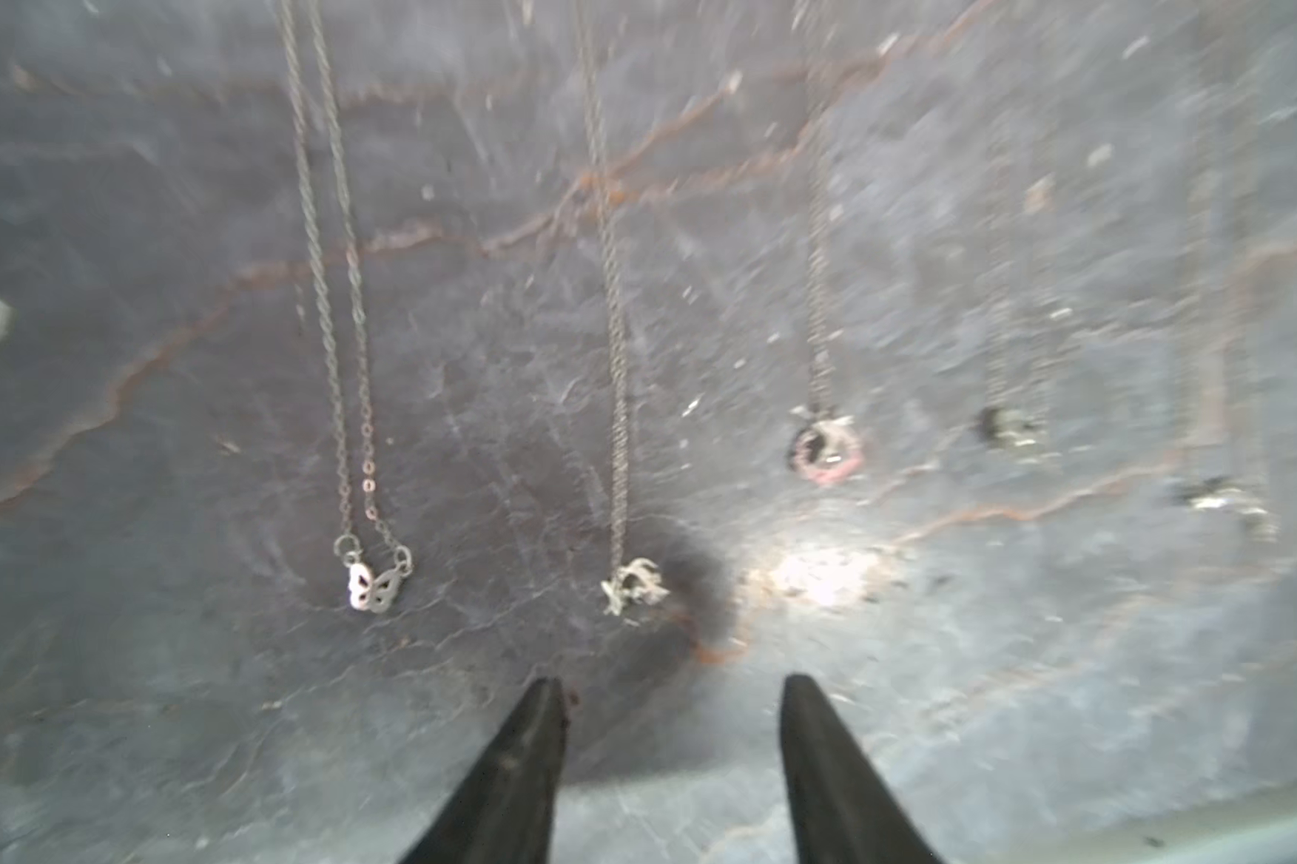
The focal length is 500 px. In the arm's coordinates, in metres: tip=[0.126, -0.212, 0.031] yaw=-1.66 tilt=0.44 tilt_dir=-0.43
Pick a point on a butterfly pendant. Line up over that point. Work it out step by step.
Butterfly pendant: pixel (374, 589)
Going straight down, the gripper lands at: (647, 656)
Error right in the image: about -0.058 m
Error up in the image: about 0.019 m
Image right, in the arm's axes = (cos(yaw), sin(yaw)) = (cos(-1.66), sin(-1.66)) = (-0.089, -0.996)
Image up, in the arm's axes = (-sin(yaw), cos(yaw)) = (0.996, -0.089)
Move = error right * image right + error up * image up = -0.058 * (-0.089, -0.996) + 0.019 * (0.996, -0.089) = (0.024, 0.056) m
Target = tip + move = (0.126, -0.212) + (0.024, 0.056) = (0.150, -0.156) m
Length of the move = sqrt(0.024^2 + 0.056^2) = 0.061 m
Lined up before the move (within 0.02 m)? 0.061 >= 0.02, so no
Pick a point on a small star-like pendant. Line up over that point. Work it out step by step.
Small star-like pendant: pixel (633, 589)
Going straight down, the gripper lands at: (647, 656)
Error right in the image: about -0.003 m
Error up in the image: about 0.015 m
Image right, in the arm's axes = (cos(yaw), sin(yaw)) = (cos(-1.66), sin(-1.66)) = (-0.089, -0.996)
Image up, in the arm's axes = (-sin(yaw), cos(yaw)) = (0.996, -0.089)
Move = error right * image right + error up * image up = -0.003 * (-0.089, -0.996) + 0.015 * (0.996, -0.089) = (0.015, 0.002) m
Target = tip + move = (0.126, -0.212) + (0.015, 0.002) = (0.141, -0.210) m
Length of the move = sqrt(0.015^2 + 0.002^2) = 0.015 m
Lined up before the move (within 0.02 m)? 0.015 < 0.02, so yes
